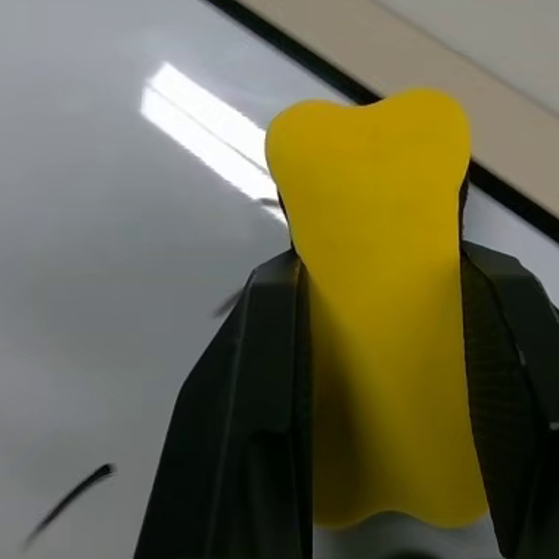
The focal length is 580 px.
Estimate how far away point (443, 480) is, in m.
0.086
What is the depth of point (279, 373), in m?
0.066
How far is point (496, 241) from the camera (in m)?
0.119
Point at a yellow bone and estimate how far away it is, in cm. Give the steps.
Location: (378, 319)
Edges: (366, 107), (385, 511)
Span in pixels = √((385 − 366)² + (511 − 107)²) = 404 px
Physical span ≈ 6.4 cm
Depth = focal length × physical span ÷ span in pixels = 580 × 6.4 ÷ 404 = 9.2 cm
